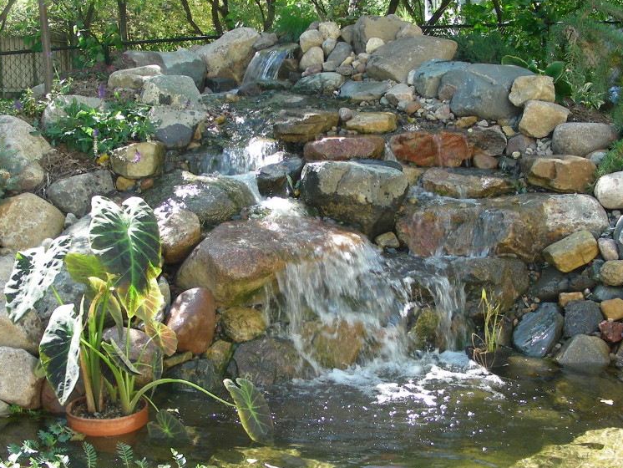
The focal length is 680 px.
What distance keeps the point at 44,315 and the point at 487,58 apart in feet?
20.0

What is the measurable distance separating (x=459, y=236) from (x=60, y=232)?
331 cm

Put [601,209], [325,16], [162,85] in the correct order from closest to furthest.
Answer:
1. [601,209]
2. [162,85]
3. [325,16]

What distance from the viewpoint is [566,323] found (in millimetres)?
5374

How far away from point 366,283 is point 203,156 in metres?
2.25

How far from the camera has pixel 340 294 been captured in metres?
5.30

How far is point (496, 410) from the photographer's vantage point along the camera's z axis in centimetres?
422

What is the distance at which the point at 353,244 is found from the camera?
5542 mm

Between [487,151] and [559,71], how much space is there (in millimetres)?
1386

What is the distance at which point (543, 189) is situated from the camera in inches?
250

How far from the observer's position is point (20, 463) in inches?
137

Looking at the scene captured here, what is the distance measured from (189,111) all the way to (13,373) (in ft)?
11.3

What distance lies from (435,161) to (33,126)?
12.6 ft

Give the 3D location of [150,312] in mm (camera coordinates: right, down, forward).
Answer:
(-899, 437, 3765)

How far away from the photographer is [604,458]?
3581 mm

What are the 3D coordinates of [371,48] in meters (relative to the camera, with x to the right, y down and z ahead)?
(0.76, -2.37, 8.78)

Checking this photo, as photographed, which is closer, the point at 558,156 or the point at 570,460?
the point at 570,460

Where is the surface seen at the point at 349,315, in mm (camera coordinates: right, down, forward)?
(292, 628, 5216)

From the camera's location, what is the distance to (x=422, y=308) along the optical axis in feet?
17.3

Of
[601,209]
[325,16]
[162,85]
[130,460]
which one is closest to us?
[130,460]

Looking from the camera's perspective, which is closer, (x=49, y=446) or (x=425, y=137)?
(x=49, y=446)

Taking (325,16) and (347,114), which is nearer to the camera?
(347,114)

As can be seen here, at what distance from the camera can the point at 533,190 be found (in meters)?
6.42
